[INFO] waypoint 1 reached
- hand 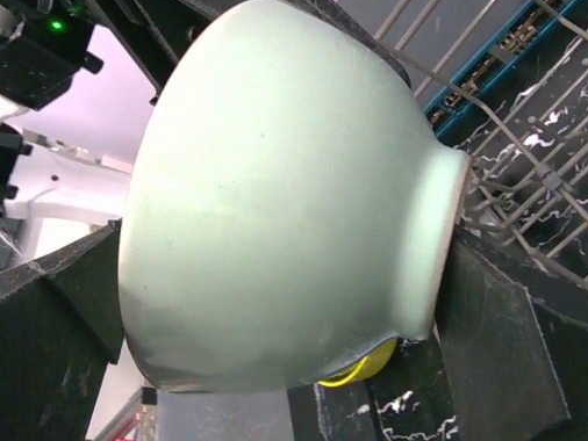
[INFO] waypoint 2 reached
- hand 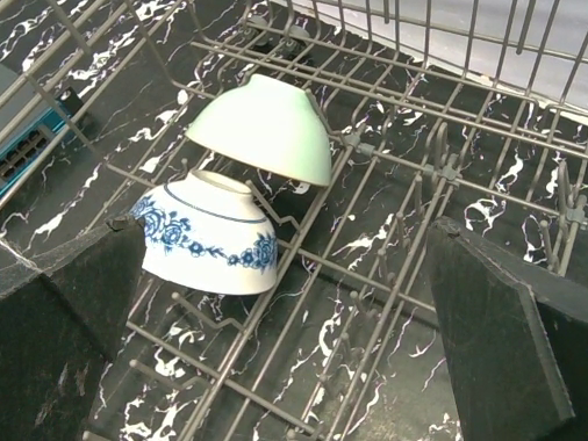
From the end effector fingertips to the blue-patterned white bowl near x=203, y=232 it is 17.6 cm.
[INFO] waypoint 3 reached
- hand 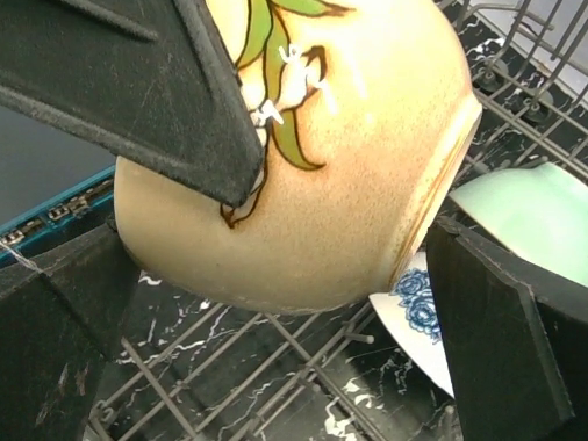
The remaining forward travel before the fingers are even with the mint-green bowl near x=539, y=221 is 9.0 cm.
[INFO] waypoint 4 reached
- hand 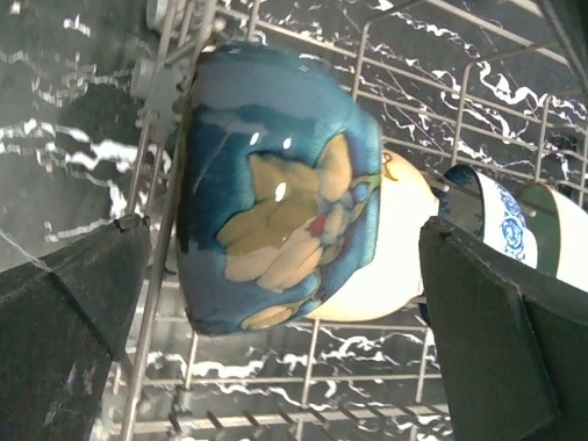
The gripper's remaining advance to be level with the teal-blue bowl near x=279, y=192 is 1.4 cm.
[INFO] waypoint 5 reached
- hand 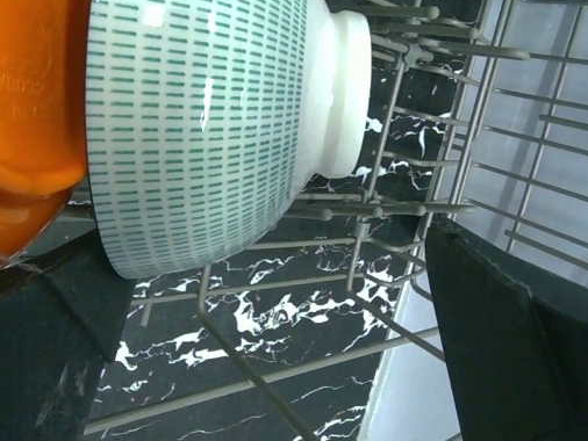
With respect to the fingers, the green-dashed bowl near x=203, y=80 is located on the left.
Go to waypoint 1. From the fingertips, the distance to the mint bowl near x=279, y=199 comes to 4.7 cm.
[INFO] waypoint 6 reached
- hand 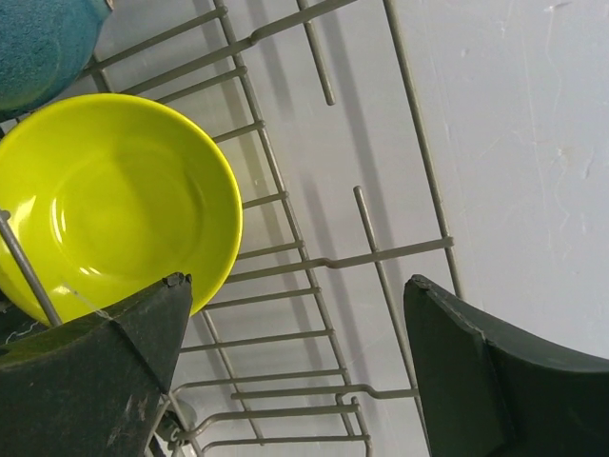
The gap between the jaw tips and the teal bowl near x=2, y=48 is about 13.4 cm.
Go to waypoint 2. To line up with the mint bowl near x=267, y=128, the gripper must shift left.
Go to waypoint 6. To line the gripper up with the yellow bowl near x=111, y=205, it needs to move 10.4 cm left.
